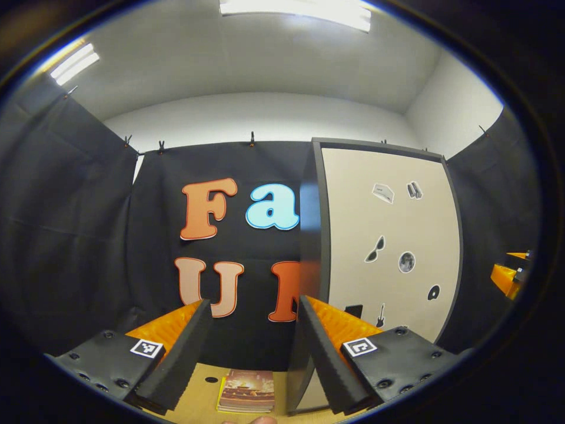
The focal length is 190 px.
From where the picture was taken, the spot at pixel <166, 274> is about 26.9 inches away.
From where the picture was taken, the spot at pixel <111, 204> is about 23.2 inches away.
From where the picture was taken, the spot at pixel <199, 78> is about 49.4 inches away.
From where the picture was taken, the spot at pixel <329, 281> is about 11.6 inches away.
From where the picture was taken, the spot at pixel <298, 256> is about 28.2 inches away.
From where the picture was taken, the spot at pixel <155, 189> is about 30.8 inches away.
